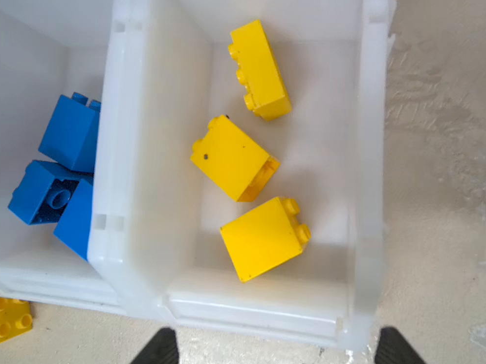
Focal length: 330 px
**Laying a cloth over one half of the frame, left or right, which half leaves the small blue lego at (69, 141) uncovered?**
right

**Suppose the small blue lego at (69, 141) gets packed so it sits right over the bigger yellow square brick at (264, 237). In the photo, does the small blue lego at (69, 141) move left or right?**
right

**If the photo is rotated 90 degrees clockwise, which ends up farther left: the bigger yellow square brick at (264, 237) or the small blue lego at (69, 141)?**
the bigger yellow square brick

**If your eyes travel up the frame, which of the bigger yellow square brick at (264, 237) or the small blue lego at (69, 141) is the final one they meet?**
the small blue lego

